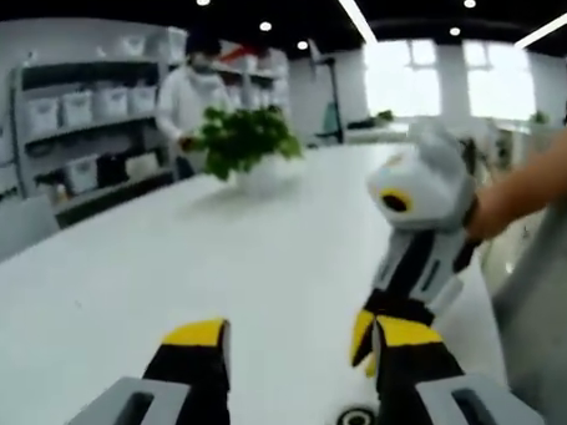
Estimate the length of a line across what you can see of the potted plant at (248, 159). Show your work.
True size ≈ 25.3 cm
Edge pixels: (248, 110), (248, 190)
Size in the image = 190 − 110 = 80 px
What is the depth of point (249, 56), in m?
3.196
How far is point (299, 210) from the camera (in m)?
0.672
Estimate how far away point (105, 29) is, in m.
1.793
